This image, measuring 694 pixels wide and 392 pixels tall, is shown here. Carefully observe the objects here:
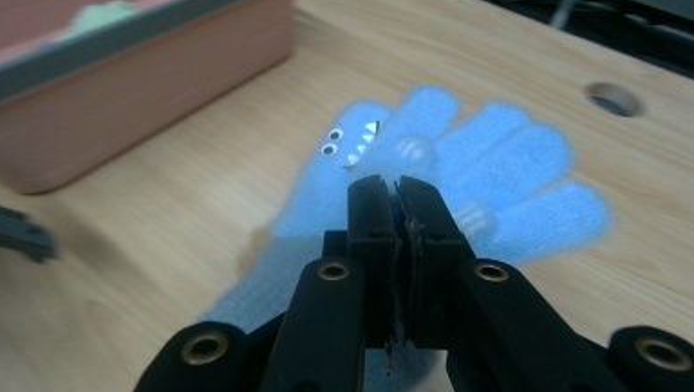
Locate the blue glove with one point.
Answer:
(499, 181)

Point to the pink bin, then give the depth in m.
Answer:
[131,76], 0.240 m

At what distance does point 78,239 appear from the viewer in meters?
0.23

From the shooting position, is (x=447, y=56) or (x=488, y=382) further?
(x=447, y=56)

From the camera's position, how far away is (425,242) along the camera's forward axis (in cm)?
7.7

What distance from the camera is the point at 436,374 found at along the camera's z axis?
197mm

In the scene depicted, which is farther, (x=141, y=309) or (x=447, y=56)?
(x=447, y=56)

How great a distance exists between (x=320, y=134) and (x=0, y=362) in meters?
0.22

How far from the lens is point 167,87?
267mm

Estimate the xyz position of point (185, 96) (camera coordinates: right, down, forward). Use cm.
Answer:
(-11.7, -7.2, 28.4)

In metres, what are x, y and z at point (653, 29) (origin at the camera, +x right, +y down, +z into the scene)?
(1.302, -0.707, 1.642)

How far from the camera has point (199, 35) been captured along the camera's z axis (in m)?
0.26

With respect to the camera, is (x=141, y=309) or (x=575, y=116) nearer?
(x=141, y=309)

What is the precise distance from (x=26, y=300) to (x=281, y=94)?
8.42 inches

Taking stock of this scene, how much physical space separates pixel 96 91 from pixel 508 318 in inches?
10.00

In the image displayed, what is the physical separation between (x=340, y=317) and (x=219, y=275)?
179mm

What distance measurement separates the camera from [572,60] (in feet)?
1.26

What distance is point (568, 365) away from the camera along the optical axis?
0.05 metres

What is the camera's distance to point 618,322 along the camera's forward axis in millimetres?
219
